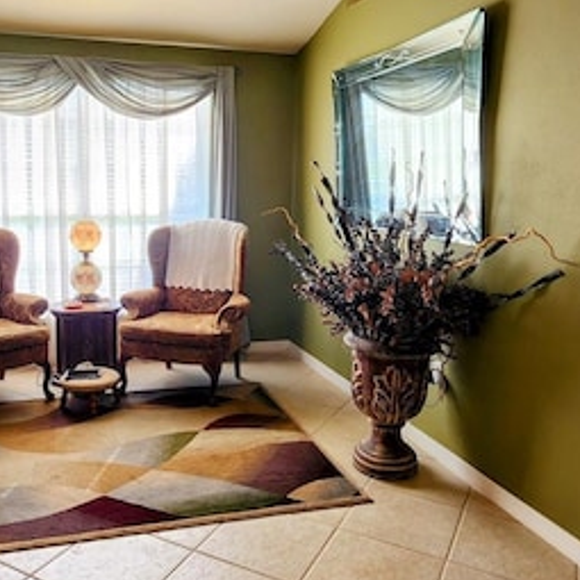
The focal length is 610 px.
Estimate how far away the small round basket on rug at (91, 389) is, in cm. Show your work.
Edges: (53, 383), (121, 383)
True size ≈ 38.6 cm
Size in the image = 121 - 53 = 68 px
Depth = focal length * true size / size in the image = 610 * 38.6 / 68 = 346.3 cm
